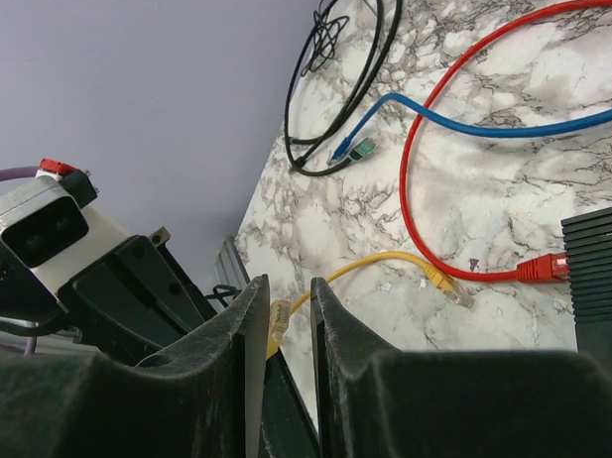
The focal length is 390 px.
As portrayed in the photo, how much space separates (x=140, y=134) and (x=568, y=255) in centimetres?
67.4

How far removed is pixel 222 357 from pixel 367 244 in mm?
301

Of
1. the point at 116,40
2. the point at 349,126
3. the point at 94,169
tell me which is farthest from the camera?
the point at 94,169

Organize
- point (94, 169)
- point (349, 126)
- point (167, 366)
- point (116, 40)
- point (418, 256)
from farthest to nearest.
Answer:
point (94, 169), point (116, 40), point (349, 126), point (418, 256), point (167, 366)

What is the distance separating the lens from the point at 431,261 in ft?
0.946

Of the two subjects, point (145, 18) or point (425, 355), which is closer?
point (425, 355)

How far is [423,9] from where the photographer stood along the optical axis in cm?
40.2

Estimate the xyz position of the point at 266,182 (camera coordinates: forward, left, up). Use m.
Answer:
(0.684, 0.070, 0.081)

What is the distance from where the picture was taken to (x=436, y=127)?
332 mm

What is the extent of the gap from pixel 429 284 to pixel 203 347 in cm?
23.7

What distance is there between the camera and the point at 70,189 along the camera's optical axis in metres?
0.223

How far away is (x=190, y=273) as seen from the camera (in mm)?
809

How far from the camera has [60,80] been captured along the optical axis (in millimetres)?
616

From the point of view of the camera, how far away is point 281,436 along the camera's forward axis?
402 mm

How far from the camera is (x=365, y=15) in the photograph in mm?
524

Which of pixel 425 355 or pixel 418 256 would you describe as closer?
pixel 425 355

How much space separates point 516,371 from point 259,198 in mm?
671

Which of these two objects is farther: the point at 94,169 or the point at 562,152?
the point at 94,169

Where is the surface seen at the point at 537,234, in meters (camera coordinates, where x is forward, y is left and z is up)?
(0.227, -0.136, -0.003)

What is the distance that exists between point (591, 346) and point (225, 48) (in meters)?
0.678

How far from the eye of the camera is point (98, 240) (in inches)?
9.40

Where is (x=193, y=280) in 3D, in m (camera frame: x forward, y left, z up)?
(0.818, 0.237, -0.108)

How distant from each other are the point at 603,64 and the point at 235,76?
0.586m
